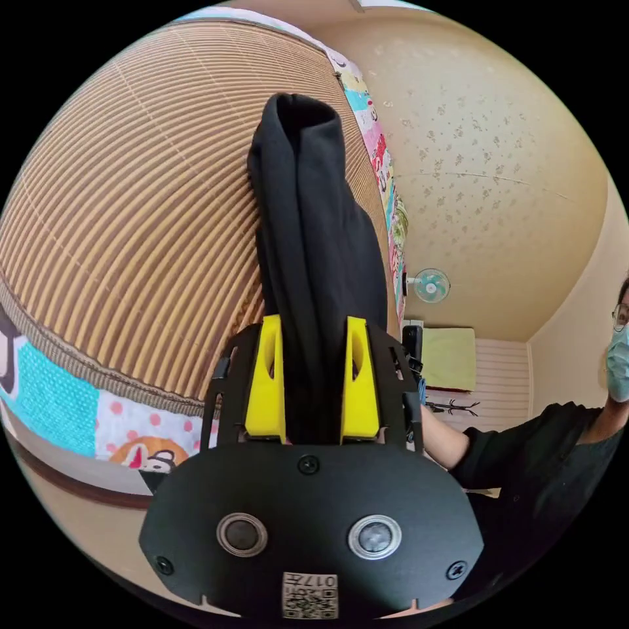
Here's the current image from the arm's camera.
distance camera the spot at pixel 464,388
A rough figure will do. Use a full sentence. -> In camera coordinates, the spot at pixel 464,388 has a depth of 79 inches.
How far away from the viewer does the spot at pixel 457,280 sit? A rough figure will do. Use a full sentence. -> Looking through the camera, the spot at pixel 457,280 is about 68 inches away.
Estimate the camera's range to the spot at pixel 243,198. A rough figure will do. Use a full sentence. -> Seen from the camera, the spot at pixel 243,198 lies at a depth of 5 inches.
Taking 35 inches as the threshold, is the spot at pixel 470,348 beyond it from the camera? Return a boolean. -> True
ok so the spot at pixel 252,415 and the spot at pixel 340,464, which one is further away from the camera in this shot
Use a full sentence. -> Ranking the spot at pixel 252,415 and the spot at pixel 340,464 by depth, the farther comes out as the spot at pixel 252,415.
